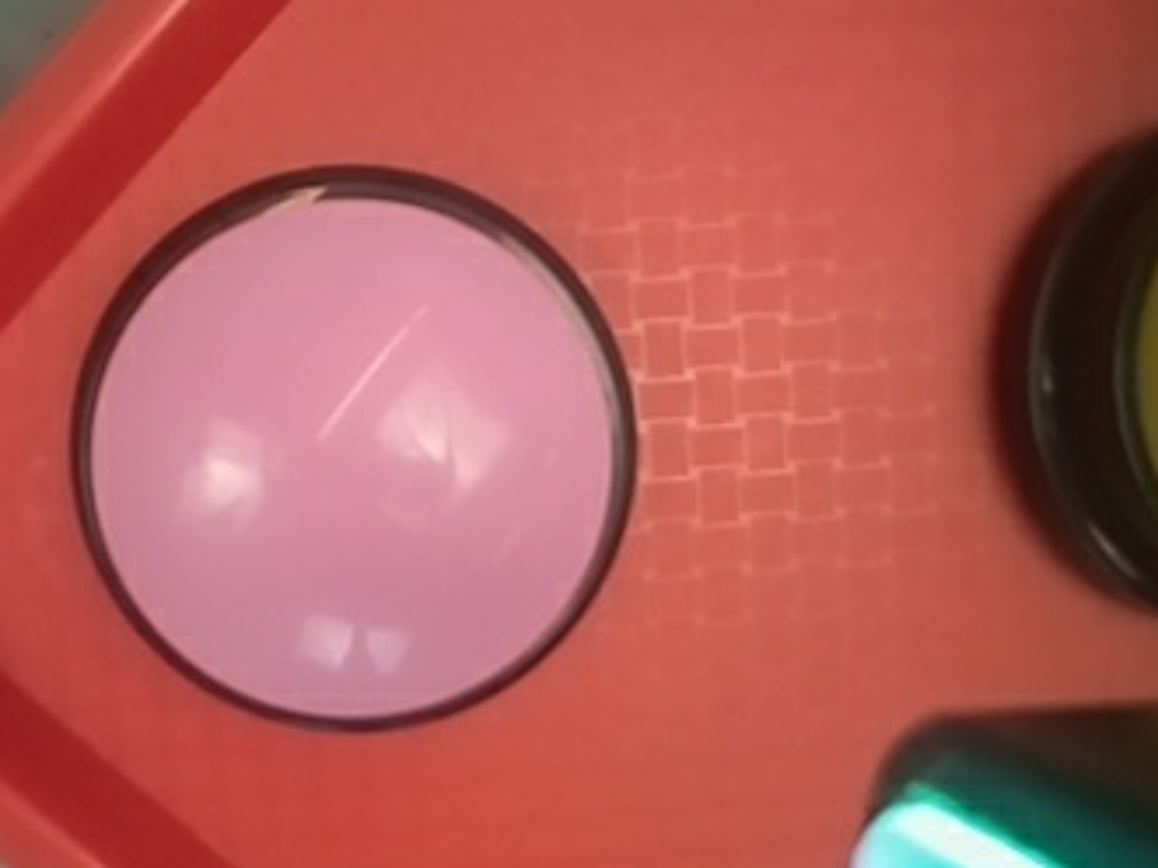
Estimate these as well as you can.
Tell me if the pink button is wider than 3 centimeters.
(A) Yes (B) No
-> (A)
Estimate how far from the lens the pink button is.
(A) 15.1 centimeters (B) 32.2 centimeters
-> (A)
